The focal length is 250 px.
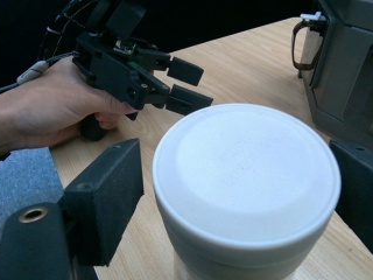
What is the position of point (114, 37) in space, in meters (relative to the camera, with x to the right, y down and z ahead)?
(-0.058, -0.083, 0.213)

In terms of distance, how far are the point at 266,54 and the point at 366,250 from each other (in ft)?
1.083

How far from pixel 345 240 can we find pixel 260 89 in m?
0.209

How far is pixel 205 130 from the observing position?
2.97 inches

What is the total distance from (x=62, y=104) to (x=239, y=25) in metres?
1.309

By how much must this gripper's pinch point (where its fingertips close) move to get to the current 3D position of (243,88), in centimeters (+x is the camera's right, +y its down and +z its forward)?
(5.6, -7.4, 21.5)

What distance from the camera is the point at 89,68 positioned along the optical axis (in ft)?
0.696

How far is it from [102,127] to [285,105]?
0.664 ft

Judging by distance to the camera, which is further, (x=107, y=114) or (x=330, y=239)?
(x=107, y=114)

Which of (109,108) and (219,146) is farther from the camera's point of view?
(109,108)

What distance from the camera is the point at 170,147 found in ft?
0.230

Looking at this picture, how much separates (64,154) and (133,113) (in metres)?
0.078

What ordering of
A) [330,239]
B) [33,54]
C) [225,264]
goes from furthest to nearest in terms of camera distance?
[33,54], [330,239], [225,264]

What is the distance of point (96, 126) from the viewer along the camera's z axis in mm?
252

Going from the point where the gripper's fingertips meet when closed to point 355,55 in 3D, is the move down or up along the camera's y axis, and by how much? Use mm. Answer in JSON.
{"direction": "up", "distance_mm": 71}

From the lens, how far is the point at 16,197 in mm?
1149

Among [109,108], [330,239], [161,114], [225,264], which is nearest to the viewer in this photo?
[225,264]

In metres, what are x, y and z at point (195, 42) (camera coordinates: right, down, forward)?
(0.046, -0.485, 1.267)

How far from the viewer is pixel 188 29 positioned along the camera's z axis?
3.963 ft

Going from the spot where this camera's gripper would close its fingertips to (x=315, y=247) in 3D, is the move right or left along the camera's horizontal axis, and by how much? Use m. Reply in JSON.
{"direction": "right", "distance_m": 0.065}

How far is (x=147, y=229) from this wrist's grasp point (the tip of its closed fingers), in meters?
0.102

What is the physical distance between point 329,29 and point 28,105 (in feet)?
0.823

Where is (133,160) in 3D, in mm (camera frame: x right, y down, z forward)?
(-19, 7, 94)

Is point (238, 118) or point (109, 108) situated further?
point (109, 108)

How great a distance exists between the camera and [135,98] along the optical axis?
0.599 ft

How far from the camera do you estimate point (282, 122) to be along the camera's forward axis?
0.074 meters

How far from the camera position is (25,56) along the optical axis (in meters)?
0.933
